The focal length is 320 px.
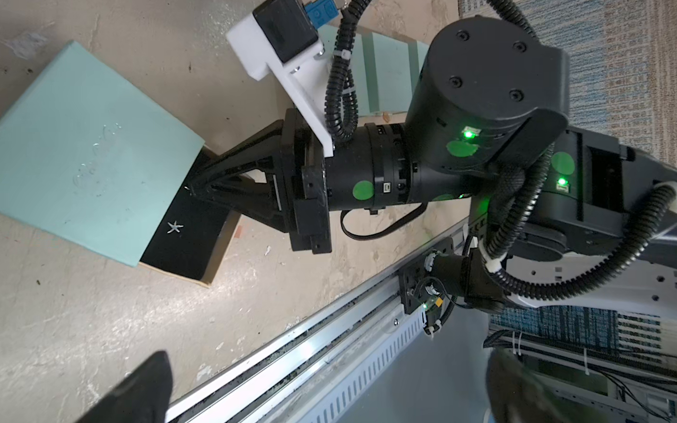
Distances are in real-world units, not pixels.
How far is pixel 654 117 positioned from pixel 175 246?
2.527 feet

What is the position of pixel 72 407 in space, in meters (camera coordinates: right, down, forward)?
(-0.162, 0.111, 0.203)

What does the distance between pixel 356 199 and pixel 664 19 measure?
0.686 m

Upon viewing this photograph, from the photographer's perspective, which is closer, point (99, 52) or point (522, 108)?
point (522, 108)

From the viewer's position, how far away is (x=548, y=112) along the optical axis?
0.464 ft

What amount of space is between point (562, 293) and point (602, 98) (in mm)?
597

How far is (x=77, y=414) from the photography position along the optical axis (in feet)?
0.673

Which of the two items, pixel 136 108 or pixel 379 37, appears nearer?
pixel 136 108

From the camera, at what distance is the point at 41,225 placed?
155mm

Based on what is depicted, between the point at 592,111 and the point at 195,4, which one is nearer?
the point at 195,4

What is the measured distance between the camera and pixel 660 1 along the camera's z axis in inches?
20.56

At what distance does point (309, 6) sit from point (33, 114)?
0.483 feet

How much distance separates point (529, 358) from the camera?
2.492ft

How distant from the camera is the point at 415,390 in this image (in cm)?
53.5

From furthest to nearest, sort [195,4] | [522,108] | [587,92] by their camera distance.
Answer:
[587,92] → [195,4] → [522,108]

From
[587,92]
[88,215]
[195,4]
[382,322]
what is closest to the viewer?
[88,215]

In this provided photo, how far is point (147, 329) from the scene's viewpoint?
0.762 feet

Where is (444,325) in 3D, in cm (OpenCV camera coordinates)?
(19.3, 19.2, 61.2)

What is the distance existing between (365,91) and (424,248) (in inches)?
11.52

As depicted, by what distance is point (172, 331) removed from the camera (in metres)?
0.246

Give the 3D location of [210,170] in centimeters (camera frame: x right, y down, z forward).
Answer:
(-9.3, -2.9, 22.9)

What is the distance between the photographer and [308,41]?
0.168m

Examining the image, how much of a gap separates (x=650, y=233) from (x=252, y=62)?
23.6cm
